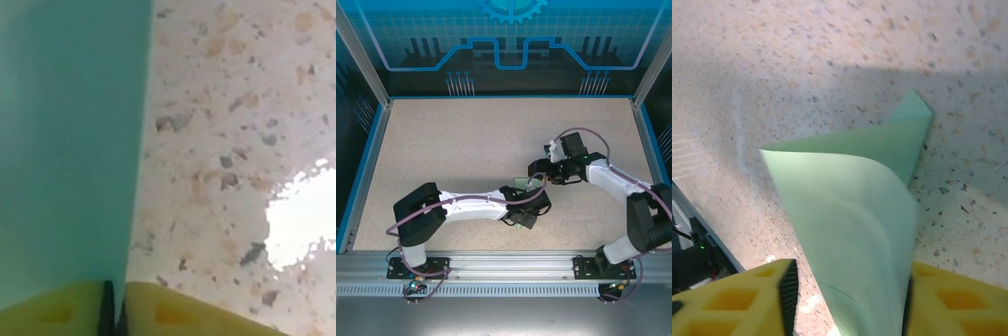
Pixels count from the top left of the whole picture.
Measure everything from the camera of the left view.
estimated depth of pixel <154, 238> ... 11.8 centimeters
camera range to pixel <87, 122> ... 11.3 centimeters
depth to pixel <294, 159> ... 11.6 centimeters
